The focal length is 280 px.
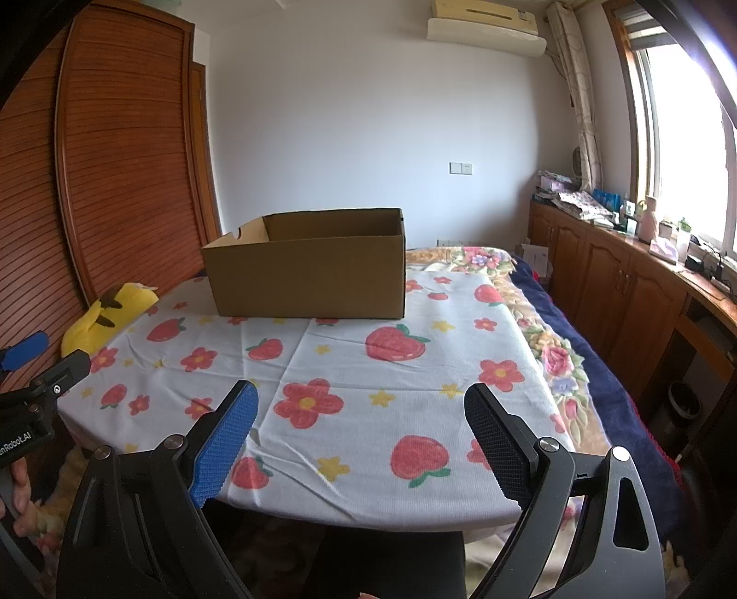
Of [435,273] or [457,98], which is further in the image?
[457,98]

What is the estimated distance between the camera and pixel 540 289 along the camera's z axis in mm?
1036

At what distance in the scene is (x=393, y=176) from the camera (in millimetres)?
1909

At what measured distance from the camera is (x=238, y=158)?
6.281ft

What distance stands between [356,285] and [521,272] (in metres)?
1.064

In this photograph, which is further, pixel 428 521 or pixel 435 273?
pixel 435 273

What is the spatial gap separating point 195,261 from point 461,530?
4.469 feet

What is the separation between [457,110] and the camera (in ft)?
5.240

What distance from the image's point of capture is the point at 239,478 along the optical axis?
0.622 feet

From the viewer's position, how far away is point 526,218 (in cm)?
190.5

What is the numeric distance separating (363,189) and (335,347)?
186.4 centimetres

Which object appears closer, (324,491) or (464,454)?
(324,491)

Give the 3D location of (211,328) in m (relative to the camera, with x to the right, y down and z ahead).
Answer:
(-0.239, 0.036, 0.410)

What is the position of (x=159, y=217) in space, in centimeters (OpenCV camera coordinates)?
(-80.6, -35.3, 88.6)

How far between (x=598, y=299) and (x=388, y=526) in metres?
1.577

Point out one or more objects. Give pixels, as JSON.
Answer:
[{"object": "wooden counter", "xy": [654, 267]}]

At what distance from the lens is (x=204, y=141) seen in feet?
5.742

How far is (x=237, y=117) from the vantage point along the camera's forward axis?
173.6 cm
